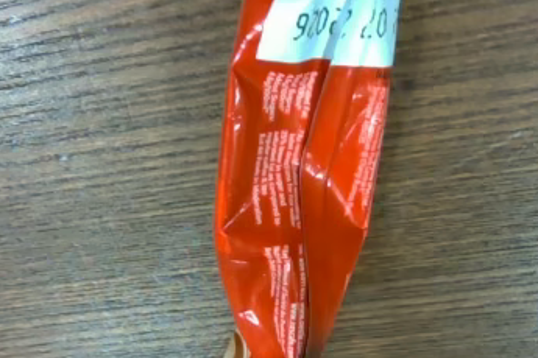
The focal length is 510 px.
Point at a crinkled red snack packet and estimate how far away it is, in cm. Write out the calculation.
Position in the image: (307, 86)
Edges: (217, 198), (367, 220)
Size in the image = √((367 - 217)² + (220 - 198)²) = 152 px
Actual size ≈ 2.9 cm
Distance = focal length · actual size / size in the image = 510 · 2.9 / 152 = 9.7 cm
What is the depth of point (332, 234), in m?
0.097
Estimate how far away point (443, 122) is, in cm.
9.8
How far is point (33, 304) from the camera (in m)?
0.114
